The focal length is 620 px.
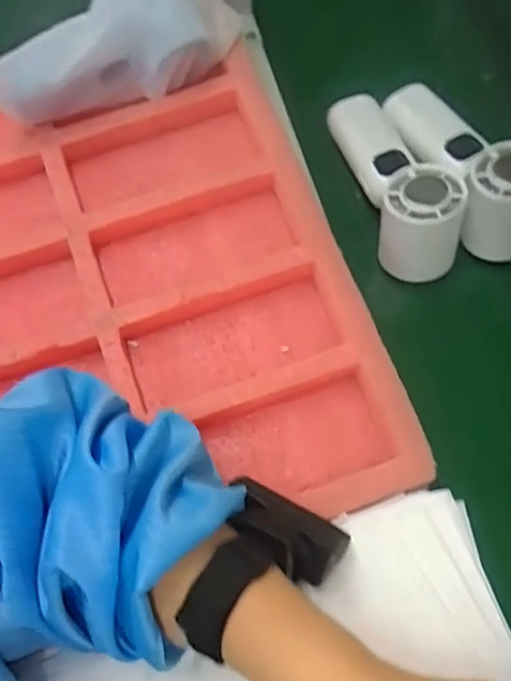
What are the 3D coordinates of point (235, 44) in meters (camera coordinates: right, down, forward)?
(-0.015, -0.213, 0.542)

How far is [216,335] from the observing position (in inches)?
17.35

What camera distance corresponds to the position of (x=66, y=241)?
46.4 centimetres

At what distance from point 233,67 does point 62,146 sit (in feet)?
0.464

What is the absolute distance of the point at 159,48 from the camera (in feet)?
1.701

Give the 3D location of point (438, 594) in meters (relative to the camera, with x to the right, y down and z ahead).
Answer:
(0.103, 0.144, 0.326)

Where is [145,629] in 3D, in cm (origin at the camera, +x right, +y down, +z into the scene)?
(-5.1, 13.5, 26.5)

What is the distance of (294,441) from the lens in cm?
39.9

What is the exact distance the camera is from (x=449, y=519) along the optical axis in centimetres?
34.8

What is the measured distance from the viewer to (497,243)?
0.463 meters

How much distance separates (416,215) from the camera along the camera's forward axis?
1.415ft

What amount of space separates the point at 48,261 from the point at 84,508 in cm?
24.3

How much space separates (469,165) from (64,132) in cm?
29.4

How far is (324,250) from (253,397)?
0.381 ft

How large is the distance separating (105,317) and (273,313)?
4.51 inches

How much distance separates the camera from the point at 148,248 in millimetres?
482

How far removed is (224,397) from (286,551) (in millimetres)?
124

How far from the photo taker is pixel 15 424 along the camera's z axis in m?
0.277
